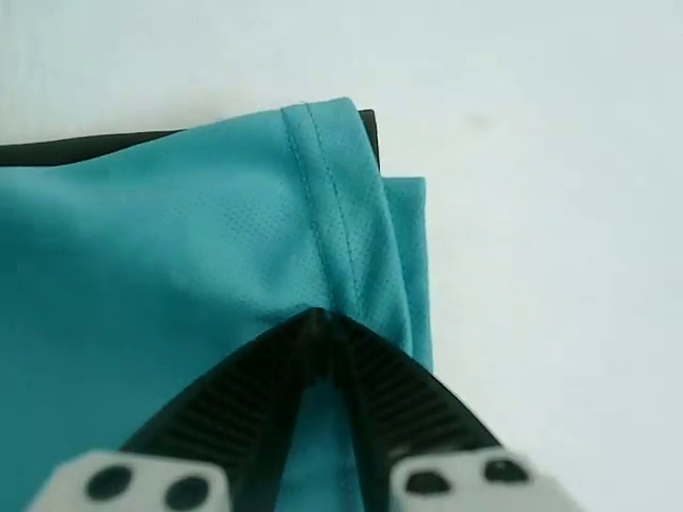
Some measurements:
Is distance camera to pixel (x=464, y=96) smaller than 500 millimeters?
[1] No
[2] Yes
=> 2
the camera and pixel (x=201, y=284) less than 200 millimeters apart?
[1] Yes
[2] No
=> 1
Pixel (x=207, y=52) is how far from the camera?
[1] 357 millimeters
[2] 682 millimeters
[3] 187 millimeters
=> 3
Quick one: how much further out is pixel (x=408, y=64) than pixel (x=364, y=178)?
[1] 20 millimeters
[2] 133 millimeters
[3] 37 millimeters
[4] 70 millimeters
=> 4
